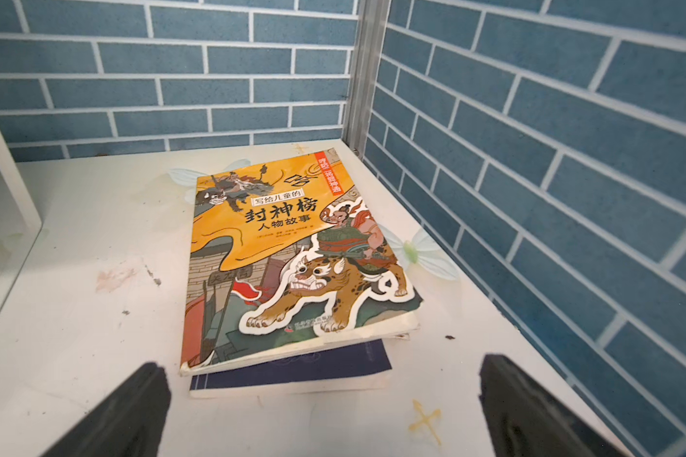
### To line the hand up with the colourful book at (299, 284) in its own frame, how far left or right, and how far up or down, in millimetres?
Left by 14 millimetres and down by 102 millimetres

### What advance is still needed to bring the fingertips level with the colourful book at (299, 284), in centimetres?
14.4 centimetres

